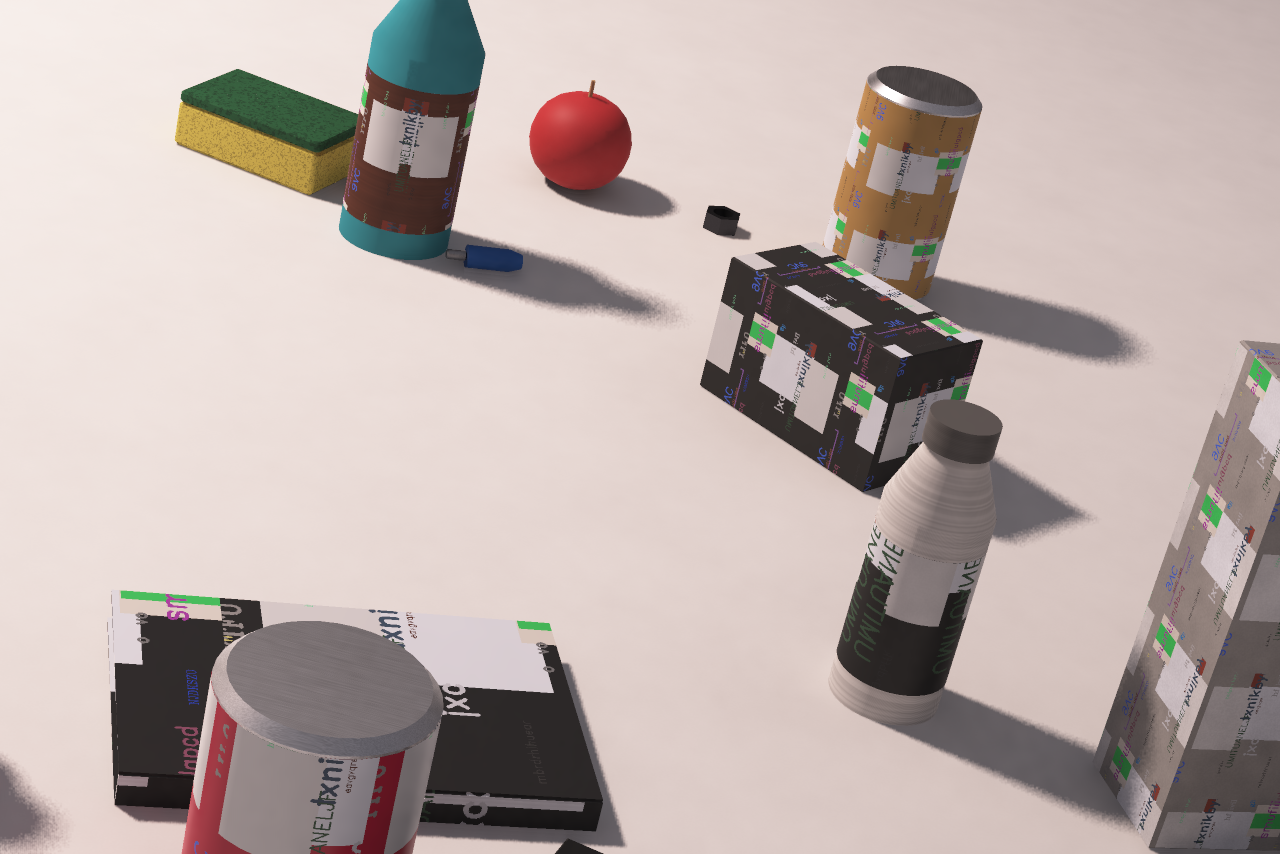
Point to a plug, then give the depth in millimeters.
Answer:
(487, 258), 1406 millimeters

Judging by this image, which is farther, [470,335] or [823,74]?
[823,74]

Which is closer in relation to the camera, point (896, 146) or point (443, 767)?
point (443, 767)

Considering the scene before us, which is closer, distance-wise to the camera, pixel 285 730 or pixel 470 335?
pixel 285 730

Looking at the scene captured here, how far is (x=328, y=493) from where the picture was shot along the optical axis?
1162 millimetres

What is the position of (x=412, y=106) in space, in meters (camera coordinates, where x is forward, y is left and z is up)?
(1.363, 0.118, 0.166)

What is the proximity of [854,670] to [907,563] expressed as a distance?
0.058 meters

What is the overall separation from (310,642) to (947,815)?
310 millimetres

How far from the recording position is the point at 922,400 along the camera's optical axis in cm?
127.2

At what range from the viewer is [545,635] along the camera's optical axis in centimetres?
106.8

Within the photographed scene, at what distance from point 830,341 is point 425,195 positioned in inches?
9.83

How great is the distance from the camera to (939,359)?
126.5 cm

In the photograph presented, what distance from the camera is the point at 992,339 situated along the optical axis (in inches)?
58.20

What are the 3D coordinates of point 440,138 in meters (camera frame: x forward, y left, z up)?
(1.375, 0.104, 0.151)

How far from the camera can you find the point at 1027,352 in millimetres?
1473

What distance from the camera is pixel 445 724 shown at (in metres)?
0.996

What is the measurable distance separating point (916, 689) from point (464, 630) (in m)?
0.189

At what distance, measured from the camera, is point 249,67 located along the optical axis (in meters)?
1.608

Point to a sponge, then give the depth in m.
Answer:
(268, 130), 1.447 m
